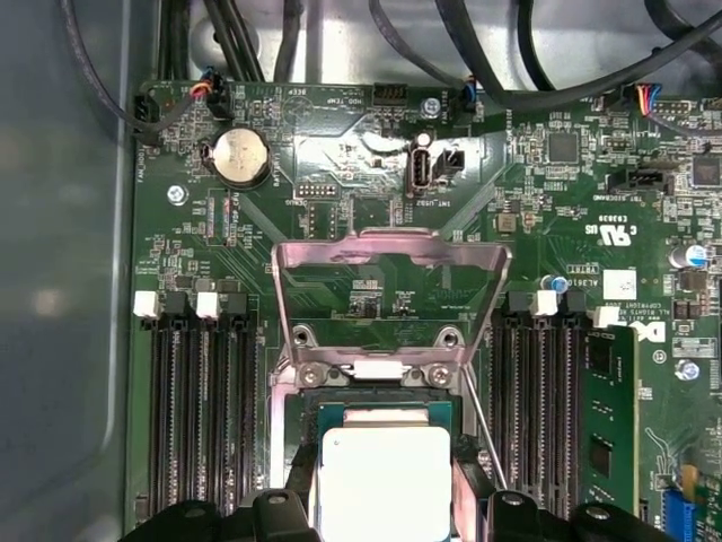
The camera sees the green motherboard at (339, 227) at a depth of 16.9 centimeters.
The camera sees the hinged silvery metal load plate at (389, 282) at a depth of 16.9 centimeters.
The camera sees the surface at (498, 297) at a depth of 17.1 centimeters.
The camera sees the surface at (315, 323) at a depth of 16.7 centimeters.
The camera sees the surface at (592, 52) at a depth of 18.8 centimeters.
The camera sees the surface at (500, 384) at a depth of 16.7 centimeters.
